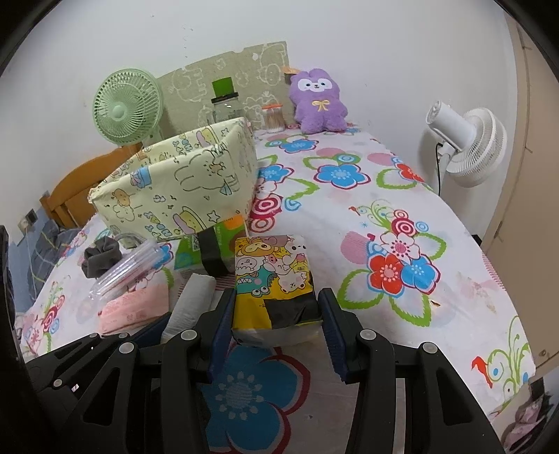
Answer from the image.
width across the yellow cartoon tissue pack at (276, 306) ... 0.043 meters
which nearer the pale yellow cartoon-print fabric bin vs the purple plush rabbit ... The pale yellow cartoon-print fabric bin
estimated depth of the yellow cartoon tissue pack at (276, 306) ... 0.109 meters
